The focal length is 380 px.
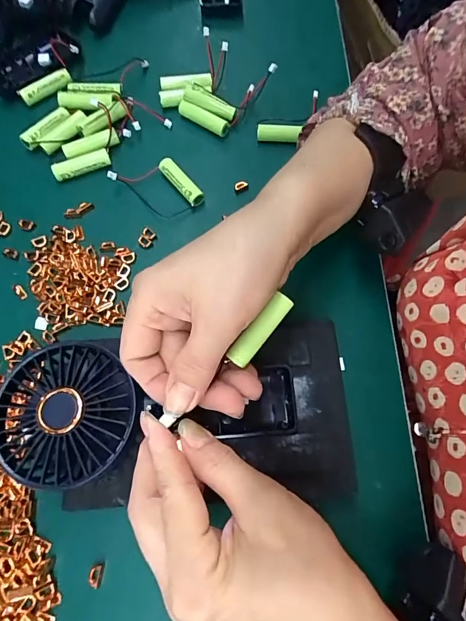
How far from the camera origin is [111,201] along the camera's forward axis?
34.3 centimetres

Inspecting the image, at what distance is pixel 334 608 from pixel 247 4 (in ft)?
1.709

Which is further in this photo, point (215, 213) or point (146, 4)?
point (146, 4)

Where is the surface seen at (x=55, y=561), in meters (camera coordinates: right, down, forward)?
(-0.115, 0.163, 0.251)

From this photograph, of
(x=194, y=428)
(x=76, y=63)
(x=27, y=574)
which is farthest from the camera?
(x=76, y=63)

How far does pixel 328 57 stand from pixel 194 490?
1.433ft

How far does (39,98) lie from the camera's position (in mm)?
380

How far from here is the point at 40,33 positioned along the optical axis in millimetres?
413

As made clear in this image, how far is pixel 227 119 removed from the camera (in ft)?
1.224

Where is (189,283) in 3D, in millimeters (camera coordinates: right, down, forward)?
(-22, -14, 194)

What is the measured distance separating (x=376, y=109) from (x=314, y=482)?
25.5 centimetres

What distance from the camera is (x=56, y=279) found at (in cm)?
31.6

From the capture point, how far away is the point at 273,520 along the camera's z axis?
0.172 m

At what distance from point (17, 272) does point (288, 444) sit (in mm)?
257

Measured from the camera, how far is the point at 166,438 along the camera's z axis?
0.640ft

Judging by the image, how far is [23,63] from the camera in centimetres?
40.7

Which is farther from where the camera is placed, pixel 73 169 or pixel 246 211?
pixel 73 169

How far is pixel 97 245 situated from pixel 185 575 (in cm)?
25.7

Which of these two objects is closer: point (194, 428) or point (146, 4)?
point (194, 428)

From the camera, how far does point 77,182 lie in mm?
351

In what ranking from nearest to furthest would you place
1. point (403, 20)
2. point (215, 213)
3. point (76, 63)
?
point (215, 213) < point (76, 63) < point (403, 20)

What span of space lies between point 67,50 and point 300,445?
0.424m

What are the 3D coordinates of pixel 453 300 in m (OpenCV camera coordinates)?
(0.137, -0.006, 0.235)
